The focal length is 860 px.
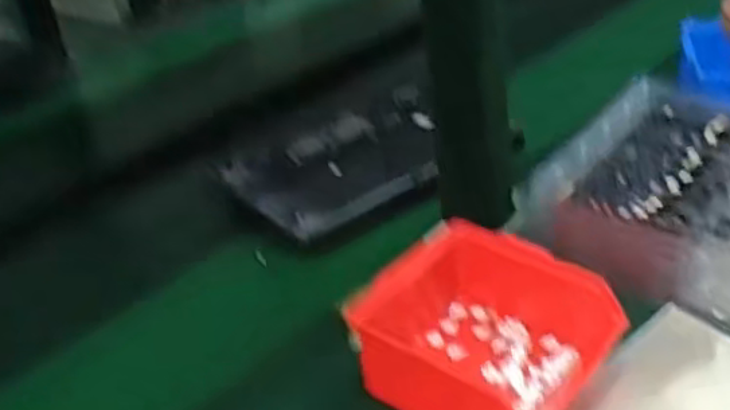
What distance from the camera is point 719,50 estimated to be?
80.0 centimetres

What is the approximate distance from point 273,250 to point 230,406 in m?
0.157

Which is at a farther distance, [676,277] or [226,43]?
[226,43]

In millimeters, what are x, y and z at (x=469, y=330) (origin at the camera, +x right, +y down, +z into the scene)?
(74, 87, 596)

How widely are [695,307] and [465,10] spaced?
255 millimetres

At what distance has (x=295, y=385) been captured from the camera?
563 mm

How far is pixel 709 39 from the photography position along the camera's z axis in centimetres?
81.1

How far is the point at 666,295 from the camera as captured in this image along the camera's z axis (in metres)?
0.587

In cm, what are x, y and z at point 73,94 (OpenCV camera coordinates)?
(-38.0, -14.5, 114.9)

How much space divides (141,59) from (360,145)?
54.1 centimetres

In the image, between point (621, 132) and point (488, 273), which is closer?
point (488, 273)

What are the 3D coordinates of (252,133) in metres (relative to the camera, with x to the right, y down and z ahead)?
(-0.109, -0.069, 0.841)

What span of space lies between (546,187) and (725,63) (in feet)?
0.911

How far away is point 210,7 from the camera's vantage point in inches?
51.31

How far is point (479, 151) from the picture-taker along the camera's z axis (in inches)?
24.22

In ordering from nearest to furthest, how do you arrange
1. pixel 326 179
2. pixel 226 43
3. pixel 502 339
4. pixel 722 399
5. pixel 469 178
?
pixel 722 399 < pixel 502 339 < pixel 469 178 < pixel 326 179 < pixel 226 43

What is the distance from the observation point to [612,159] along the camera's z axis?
2.161 feet

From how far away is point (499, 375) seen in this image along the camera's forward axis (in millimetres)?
548

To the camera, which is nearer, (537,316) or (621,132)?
(537,316)

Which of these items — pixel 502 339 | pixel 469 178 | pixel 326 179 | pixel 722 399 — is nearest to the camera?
pixel 722 399

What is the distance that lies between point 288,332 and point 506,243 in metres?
0.160

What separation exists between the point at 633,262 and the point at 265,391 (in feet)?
0.884

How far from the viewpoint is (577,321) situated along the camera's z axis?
1.817 ft
